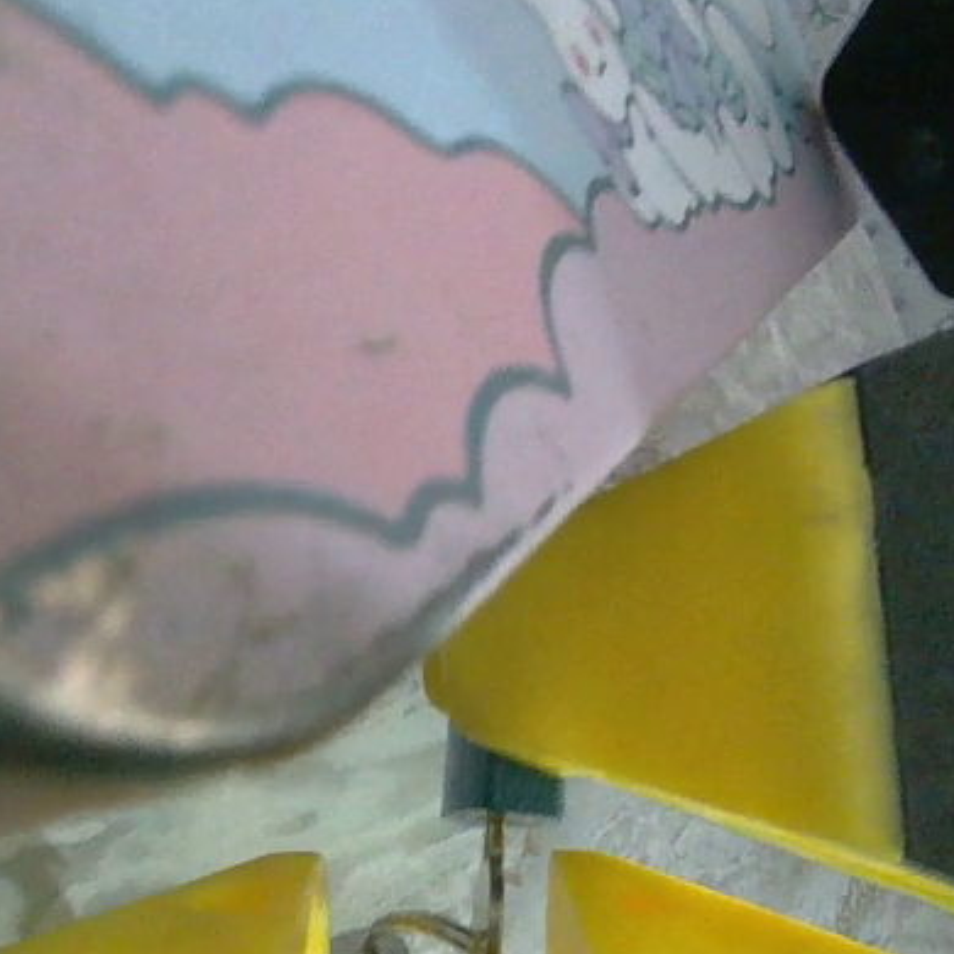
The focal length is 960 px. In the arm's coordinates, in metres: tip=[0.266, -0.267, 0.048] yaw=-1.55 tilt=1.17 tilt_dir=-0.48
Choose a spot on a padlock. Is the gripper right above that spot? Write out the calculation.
Padlock: pixel (497, 783)
Spot straight below the gripper: (436, 905)
Offset right in the picture ≈ -0.004 m
Offset up in the picture ≈ 0.009 m
Picture right, in the arm's axes = (cos(yaw), sin(yaw)) = (cos(-1.55), sin(-1.55)) = (0.021, -1.000)
Picture up, in the arm's axes = (-sin(yaw), cos(yaw)) = (1.000, 0.021)
Move = offset right * picture right + offset up * picture up = -0.004 * (0.021, -1.000) + 0.009 * (1.000, 0.021) = (0.009, 0.004) m
Goal = tip + move = (0.266, -0.267) + (0.009, 0.004) = (0.275, -0.263) m
Distance to move = sqrt(0.009^2 + 0.004^2) = 0.010 m
Lined up (within 0.02 m)? 0.010 < 0.02, so yes
